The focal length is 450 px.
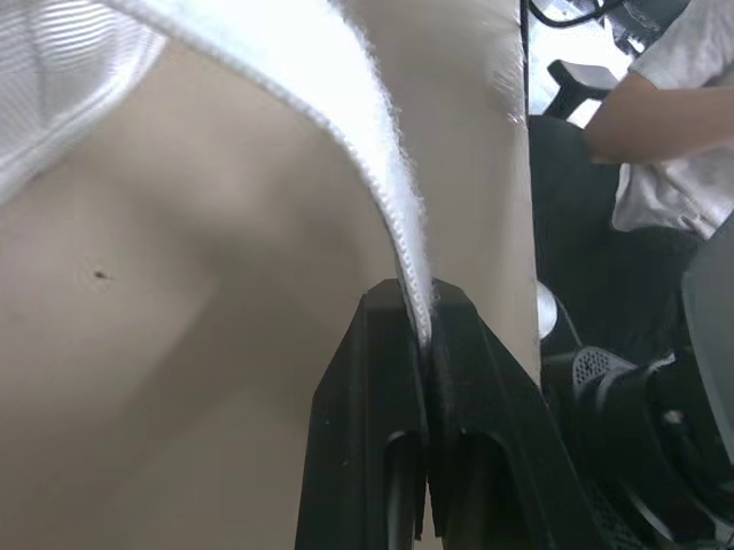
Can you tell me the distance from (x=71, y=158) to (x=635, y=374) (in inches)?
9.26

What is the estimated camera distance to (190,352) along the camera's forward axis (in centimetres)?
10.1

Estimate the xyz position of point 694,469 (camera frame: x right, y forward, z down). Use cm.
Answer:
(12.6, 17.4, 7.6)

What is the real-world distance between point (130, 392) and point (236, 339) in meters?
0.03

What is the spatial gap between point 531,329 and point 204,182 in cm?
11.8

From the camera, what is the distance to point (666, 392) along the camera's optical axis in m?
0.19

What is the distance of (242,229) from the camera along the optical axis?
12.1 centimetres

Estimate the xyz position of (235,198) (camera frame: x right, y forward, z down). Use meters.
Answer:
(-0.037, 0.126, -0.021)

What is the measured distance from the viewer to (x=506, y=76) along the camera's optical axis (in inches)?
10.60

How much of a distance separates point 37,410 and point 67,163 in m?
0.06

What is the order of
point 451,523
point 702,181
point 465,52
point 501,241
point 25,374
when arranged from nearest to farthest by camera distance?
point 451,523, point 25,374, point 501,241, point 465,52, point 702,181

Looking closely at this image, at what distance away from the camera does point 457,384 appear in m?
0.06

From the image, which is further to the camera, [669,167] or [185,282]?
[669,167]

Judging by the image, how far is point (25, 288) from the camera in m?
0.09

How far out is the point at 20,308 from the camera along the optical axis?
0.297ft

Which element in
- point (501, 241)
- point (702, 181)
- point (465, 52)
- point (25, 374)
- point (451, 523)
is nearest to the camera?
point (451, 523)

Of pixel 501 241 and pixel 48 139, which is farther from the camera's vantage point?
pixel 501 241

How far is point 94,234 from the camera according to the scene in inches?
4.14

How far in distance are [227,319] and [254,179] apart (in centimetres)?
4.6

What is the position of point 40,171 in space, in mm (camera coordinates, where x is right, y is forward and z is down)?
(-77, 106, -24)

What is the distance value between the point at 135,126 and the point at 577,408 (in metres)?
0.22

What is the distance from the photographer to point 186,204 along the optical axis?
119mm

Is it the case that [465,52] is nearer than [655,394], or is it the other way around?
[655,394]
